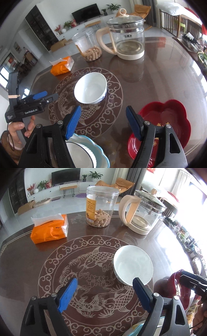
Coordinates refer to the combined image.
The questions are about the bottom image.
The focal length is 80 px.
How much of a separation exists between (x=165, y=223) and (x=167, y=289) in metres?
0.802

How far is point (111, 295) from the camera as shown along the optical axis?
0.633 ft

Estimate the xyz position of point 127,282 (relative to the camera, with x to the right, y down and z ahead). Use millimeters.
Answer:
(62, 69, 202)

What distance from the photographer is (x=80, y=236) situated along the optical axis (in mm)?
271

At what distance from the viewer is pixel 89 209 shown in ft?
0.790

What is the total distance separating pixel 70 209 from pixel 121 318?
1701 mm

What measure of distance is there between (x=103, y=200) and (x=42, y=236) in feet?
0.792

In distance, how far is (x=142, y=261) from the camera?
212 millimetres

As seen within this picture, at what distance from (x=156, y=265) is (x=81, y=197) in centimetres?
224.4

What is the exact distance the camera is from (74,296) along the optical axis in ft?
0.576

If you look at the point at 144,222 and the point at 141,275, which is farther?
the point at 144,222

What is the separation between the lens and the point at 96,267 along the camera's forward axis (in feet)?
0.742

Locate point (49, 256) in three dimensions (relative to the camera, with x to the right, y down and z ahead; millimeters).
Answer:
(-182, -2, 214)

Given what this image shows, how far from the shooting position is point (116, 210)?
0.414m

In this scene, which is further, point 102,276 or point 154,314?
point 102,276

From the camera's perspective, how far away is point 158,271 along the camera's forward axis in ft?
0.835

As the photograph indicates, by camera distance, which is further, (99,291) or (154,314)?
(99,291)
